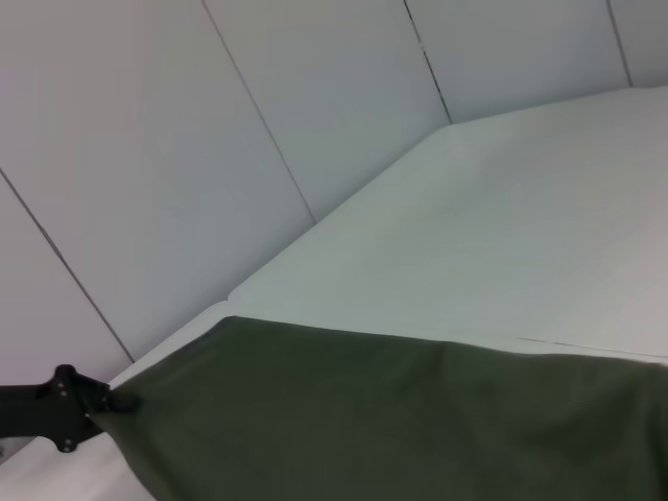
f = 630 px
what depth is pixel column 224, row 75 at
Estimated at 1.002 meters.
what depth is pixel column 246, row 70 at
Estimated at 1.023 meters.
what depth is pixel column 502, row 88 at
Estimated at 1.151 meters.
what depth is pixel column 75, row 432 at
Estimated at 0.695 meters.
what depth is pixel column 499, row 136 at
Estimated at 1.059 meters.
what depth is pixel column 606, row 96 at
Estimated at 0.990 meters.
